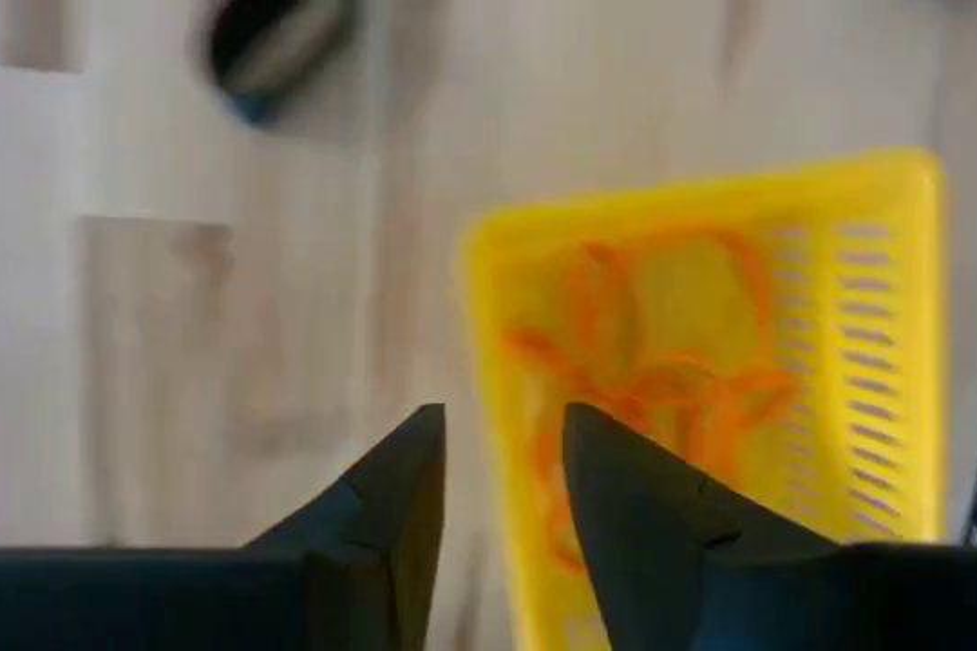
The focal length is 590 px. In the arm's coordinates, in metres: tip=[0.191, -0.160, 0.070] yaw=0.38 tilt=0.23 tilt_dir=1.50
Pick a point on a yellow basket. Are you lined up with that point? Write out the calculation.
Yellow basket: at (816, 326)
Where the gripper would land: (466, 354)
Offset right in the picture ~ 0.104 m
Offset up in the picture ~ 0.010 m
Picture right, in the arm's axes = (cos(yaw), sin(yaw)) = (cos(0.38), sin(0.38)) = (0.929, 0.371)
Picture up, in the arm's axes = (-sin(yaw), cos(yaw)) = (-0.371, 0.929)
Move = offset right * picture right + offset up * picture up = 0.104 * (0.929, 0.371) + 0.010 * (-0.371, 0.929) = (0.093, 0.048) m
New position = tip + move = (0.191, -0.160) + (0.093, 0.048) = (0.284, -0.112) m
Length of the move = sqrt(0.093**2 + 0.048**2) = 0.105 m
Lined up (within 0.02 m)? 0.105 >= 0.02, so no
